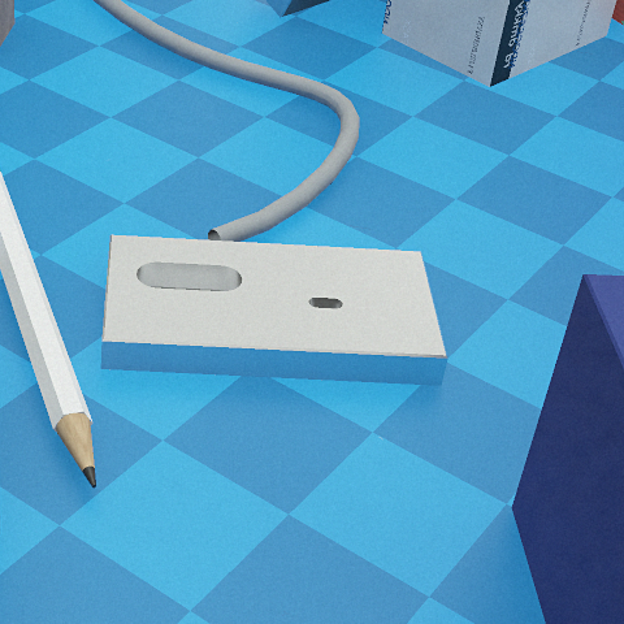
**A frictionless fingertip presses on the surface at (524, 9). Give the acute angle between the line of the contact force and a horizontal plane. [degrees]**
0°

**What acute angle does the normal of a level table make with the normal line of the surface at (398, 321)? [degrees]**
0°

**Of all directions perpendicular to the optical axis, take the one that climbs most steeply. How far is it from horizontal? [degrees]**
53°

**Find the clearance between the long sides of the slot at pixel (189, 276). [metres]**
0.011 m

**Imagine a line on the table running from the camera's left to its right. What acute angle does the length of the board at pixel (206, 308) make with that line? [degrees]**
4°

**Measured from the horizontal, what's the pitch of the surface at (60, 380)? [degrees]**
1°

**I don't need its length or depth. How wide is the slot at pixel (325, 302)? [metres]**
0.004 m

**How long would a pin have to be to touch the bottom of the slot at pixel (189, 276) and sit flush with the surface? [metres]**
0.008 m

